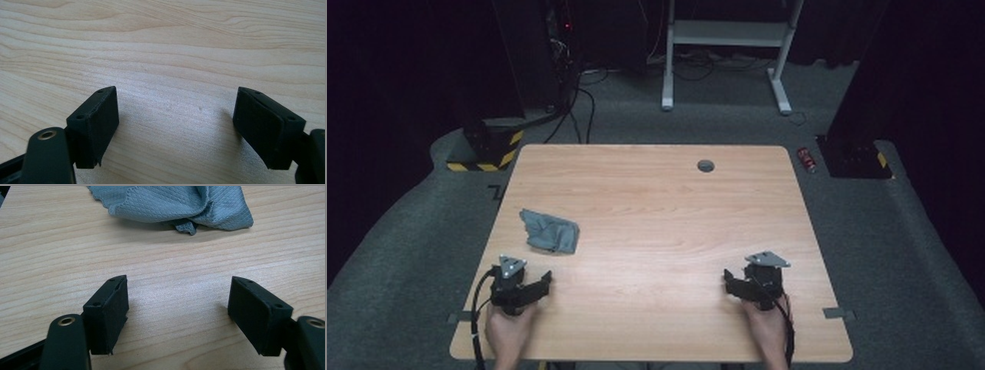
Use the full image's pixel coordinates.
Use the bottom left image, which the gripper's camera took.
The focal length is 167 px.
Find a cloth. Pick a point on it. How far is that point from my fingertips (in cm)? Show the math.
Where the fingertips would meet: pixel (176, 289), depth ≈ 11.4 cm
Cloth: pixel (172, 203), depth ≈ 13.6 cm
Forward = object depth − fingertip depth = 13.6 − 11.4 = 2.2 cm
Right of the fingertips ≈ -0.1 cm
Down from the fingertips ≈ -6.8 cm
Straight-line distance = √(forward² + right² + down²) = √(2.2² + (-0.1)² + (-6.8)²) = 7.1 cm
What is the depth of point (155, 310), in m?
0.11
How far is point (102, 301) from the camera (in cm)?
6.6
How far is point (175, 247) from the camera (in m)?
0.13
